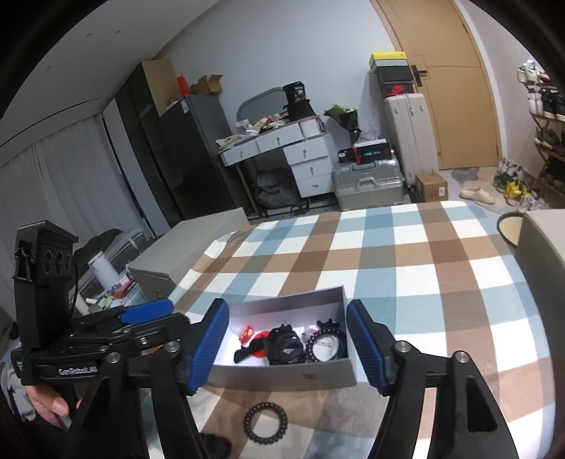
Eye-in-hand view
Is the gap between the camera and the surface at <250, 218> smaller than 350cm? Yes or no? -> Yes.
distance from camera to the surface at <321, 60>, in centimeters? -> About 142.1cm.
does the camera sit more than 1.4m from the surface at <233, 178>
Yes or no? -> Yes.
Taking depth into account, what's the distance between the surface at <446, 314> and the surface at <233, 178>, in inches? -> About 84.1in.
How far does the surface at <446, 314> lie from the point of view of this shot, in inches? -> About 8.2in.
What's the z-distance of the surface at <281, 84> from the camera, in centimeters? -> About 167.0cm.
